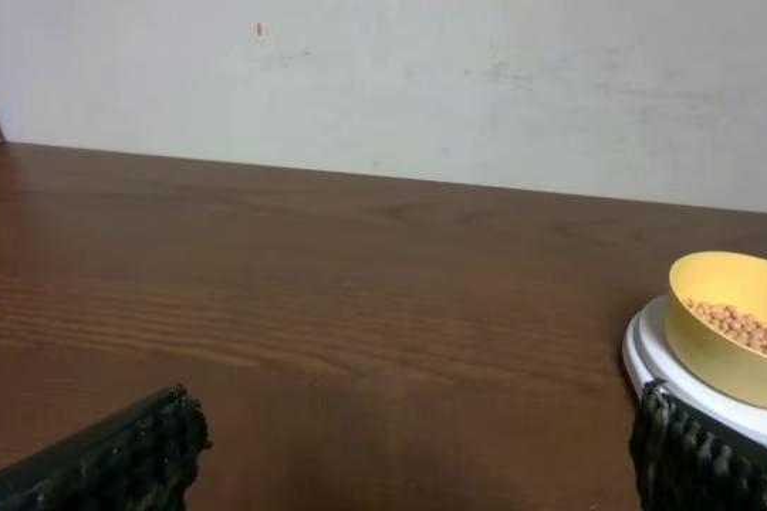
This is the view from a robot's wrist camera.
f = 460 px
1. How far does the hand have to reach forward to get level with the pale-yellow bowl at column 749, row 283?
0.220m
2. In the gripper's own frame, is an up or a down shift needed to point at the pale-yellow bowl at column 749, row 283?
Down
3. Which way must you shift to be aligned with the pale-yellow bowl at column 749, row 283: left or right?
Right
